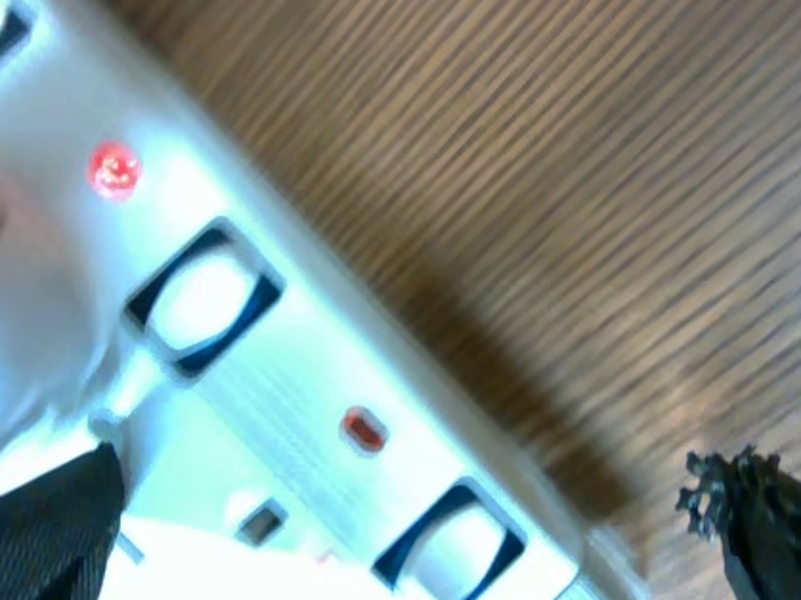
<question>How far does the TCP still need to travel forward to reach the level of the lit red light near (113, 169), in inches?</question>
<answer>About 0.6 in</answer>
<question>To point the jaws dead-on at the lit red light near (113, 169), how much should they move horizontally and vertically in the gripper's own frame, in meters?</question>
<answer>0.046 m left; 0.045 m up</answer>
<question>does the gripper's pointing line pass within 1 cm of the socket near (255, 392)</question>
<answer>No</answer>
